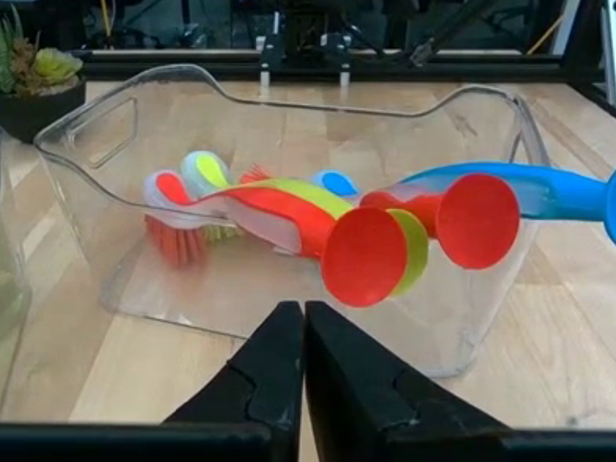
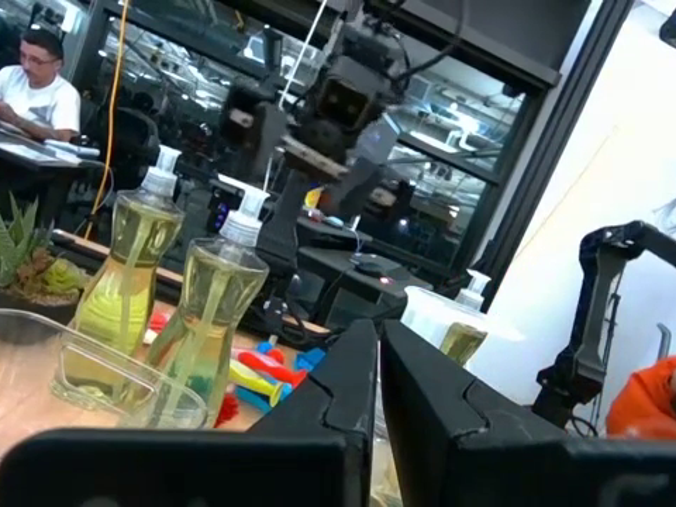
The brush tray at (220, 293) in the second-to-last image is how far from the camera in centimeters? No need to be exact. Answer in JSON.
{"estimate_cm": 32}
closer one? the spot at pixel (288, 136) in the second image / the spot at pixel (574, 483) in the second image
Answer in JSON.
{"estimate": "spot at pixel (574, 483) in the second image"}
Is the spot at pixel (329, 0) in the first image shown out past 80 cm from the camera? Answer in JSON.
{"estimate": false}
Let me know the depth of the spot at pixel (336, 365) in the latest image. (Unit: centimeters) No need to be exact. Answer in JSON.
{"estimate_cm": 8}
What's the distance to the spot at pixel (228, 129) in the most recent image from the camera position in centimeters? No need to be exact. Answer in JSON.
{"estimate_cm": 42}
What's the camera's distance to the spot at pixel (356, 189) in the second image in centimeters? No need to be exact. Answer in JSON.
{"estimate_cm": 44}
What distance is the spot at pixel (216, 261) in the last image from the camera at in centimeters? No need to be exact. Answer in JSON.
{"estimate_cm": 38}
